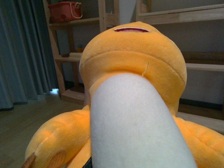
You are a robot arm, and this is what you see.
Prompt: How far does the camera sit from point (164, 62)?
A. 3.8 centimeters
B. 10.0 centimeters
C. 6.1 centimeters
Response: B.

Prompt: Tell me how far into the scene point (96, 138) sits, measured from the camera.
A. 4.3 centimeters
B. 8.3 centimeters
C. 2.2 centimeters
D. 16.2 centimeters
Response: B.

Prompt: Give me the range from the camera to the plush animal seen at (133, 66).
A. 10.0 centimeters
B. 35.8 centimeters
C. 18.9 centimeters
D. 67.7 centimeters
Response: A.

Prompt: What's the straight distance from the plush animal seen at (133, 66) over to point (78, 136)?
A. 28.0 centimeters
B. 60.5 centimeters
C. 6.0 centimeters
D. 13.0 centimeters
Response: C.

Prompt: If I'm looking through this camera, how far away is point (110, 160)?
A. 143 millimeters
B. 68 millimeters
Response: B.

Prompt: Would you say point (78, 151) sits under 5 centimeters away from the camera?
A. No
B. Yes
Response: A.

